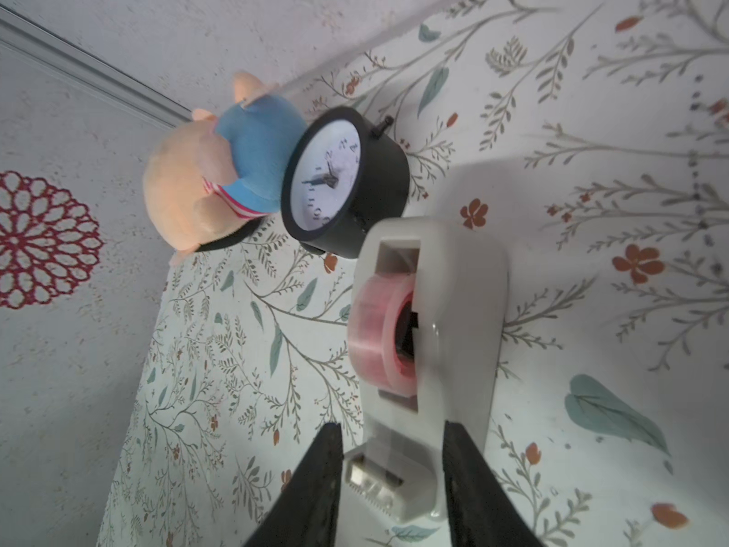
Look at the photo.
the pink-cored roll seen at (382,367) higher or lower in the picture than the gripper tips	higher
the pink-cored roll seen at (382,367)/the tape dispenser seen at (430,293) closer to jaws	the pink-cored roll
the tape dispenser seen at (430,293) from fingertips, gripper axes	right 1.4 cm, up 2.8 cm, forward 3.7 cm
